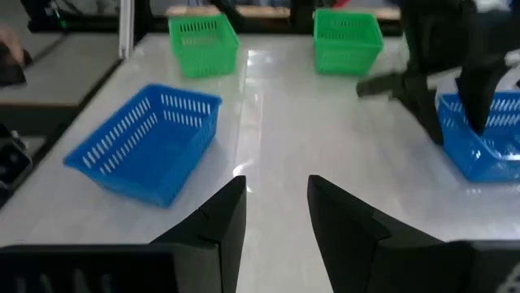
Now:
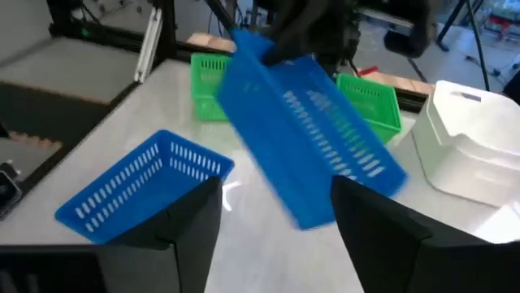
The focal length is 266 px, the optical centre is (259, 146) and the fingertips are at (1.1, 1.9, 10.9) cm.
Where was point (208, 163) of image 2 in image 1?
[198, 106]
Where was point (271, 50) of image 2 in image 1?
out of view
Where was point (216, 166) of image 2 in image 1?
[206, 107]
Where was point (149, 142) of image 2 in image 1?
[139, 95]
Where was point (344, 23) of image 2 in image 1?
out of view
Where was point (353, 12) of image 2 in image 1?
out of view
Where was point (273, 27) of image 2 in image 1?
out of view
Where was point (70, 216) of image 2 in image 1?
[79, 162]
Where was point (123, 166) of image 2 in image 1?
[118, 118]
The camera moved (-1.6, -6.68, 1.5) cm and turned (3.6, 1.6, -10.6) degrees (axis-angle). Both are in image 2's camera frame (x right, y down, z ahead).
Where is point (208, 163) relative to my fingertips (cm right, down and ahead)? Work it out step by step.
Match in image 1: (198, 106)
Lens distortion: small
With the camera's turn undone = (198, 106) rotated by (-3.6, -1.6, 10.6) degrees = (198, 111)
Parallax in y = 111 − 163 = -52 px
Pixels from centre = 111 − 146 = -35 px
Depth = (focal length × move down − pixels from centre × move ahead) / parallax = (266 × (-6.68) − (-35) × 1.5) / (-52) = (-1776.88 − (-52.5)) / (-52) = -1724.38 / (-52) = 33.2 cm
Right of the camera = (x − centre x) × depth / focal length = (208 − 259) × 33.2 / 266 = -6.4 cm
Down from the camera = (y − centre y) × depth / focal length = (163 − 146) × 33.2 / 266 = 2.1 cm
From the fingertips = (right, down, depth) − fingertips = (-6.4, 2.1, 33.2) − (1.1, 1.9, 10.9) = (-7.5, 0.2, 22.3) cm
Between the fingers? no
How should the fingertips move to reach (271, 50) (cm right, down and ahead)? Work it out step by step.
Match in image 1: out of view, so can't triangulate
Depth ≈ 21.4 cm
Right of the camera = (x − centre x) × depth / focal length = (271 − 259) × 21.4 / 266 = 1.0 cm
Down from the camera = (y − centre y) × depth / focal length = (50 − 146) × 21.4 / 266 = -7.7 cm
From the fingertips = (right, down, depth) − fingertips = (1.0, -7.7, 21.4) − (1.1, 1.9, 10.9) = (-0.1, -9.6, 10.5) cm
Between the fingers? no
